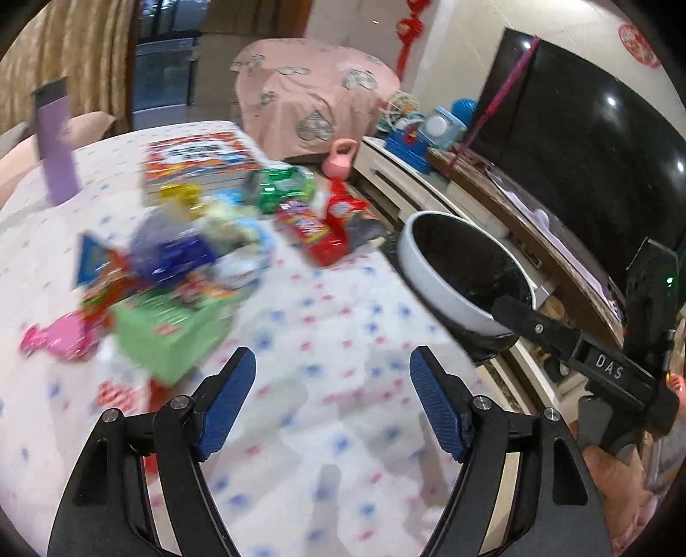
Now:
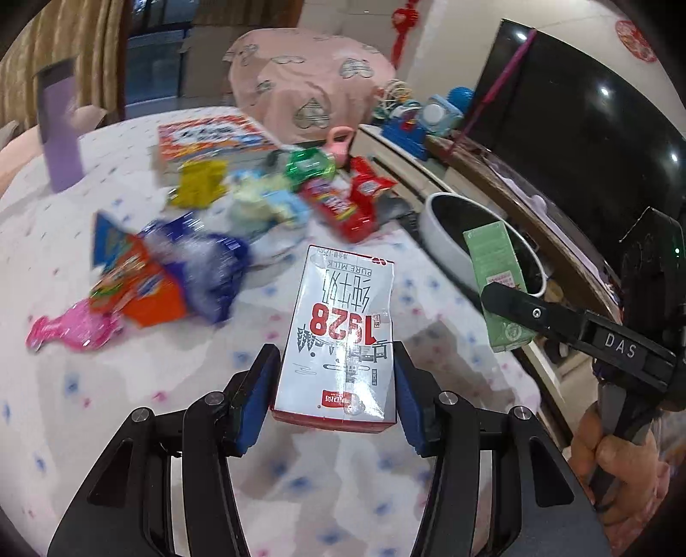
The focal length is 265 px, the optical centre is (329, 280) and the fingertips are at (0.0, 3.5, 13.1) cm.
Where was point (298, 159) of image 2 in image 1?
[276, 179]
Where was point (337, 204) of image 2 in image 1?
[308, 226]
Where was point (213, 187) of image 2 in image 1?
[188, 209]
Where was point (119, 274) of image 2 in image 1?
[103, 285]
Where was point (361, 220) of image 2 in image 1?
[332, 243]
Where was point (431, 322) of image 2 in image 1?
[396, 352]
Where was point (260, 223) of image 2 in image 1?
[226, 246]
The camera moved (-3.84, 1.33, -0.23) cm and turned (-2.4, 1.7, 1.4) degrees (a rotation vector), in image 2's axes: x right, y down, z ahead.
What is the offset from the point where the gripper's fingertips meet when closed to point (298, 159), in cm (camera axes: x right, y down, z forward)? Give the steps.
Match in image 1: (276, 179)
Lens distortion: small
With the camera's turn undone = (276, 179) rotated by (2.4, -1.7, -1.4) degrees = (264, 167)
Shift in x = 264 - 298 = -34 px
Pixels from centre = 264 - 329 = -65 px
Depth = (focal length * move right - pixels from centre * move ahead) / shift = (265 * (-3.84) - (-65) * (-0.23)) / (-34) = (-1017.6 - 14.95) / (-34) = -1032.55 / (-34) = 30.4 cm
Right of the camera: about -3.9 cm
Down from the camera: about -15.0 cm
From the fingertips = (right, down, depth) - fingertips = (-3.9, -15.0, 30.4) - (0.0, 3.5, 13.1) = (-3.9, -18.5, 17.3) cm
Would the fingertips close on that exact spot? no
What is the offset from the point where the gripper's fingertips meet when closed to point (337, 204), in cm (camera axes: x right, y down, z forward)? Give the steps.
Match in image 1: (308, 226)
Lens distortion: small
With the camera's turn undone = (308, 226) rotated by (2.4, -1.7, -1.4) degrees = (298, 215)
Shift in x = 298 - 337 = -39 px
Pixels from centre = 298 - 329 = -31 px
Depth = (focal length * move right - pixels from centre * move ahead) / shift = (265 * (-3.84) - (-31) * (-0.23)) / (-39) = (-1017.6 - 7.13) / (-39) = -1024.73 / (-39) = 26.3 cm
Right of the camera: about 0.8 cm
Down from the camera: about -7.8 cm
From the fingertips = (right, down, depth) - fingertips = (0.8, -7.8, 26.3) - (0.0, 3.5, 13.1) = (0.8, -11.3, 13.2) cm
Would the fingertips close on that exact spot? no
